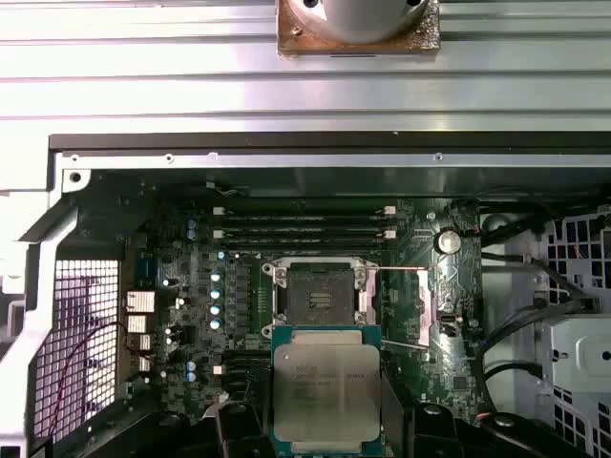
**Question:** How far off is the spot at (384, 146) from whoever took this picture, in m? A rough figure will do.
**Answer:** 0.19 m.

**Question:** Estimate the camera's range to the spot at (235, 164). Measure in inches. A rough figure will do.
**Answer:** 8 in.

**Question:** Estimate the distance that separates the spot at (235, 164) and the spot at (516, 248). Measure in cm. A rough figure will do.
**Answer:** 29 cm.

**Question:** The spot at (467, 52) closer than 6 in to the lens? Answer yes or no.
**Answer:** No.

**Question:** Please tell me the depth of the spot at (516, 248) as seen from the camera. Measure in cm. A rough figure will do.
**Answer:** 35 cm.

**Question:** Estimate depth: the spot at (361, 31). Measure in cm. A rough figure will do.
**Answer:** 34 cm.

